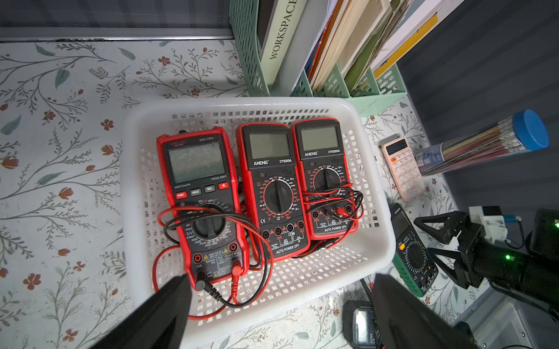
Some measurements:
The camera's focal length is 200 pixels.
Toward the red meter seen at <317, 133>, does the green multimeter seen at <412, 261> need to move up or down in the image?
Up
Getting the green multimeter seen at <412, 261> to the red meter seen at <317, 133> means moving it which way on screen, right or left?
Left
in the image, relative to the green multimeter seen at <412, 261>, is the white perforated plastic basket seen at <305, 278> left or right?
Left
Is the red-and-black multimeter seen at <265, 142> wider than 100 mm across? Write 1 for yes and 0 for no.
0
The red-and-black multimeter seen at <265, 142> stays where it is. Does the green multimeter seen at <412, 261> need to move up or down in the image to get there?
Up
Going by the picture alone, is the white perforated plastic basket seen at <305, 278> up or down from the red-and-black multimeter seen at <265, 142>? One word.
Down
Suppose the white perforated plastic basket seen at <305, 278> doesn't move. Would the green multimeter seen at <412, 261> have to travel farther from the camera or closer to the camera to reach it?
Closer
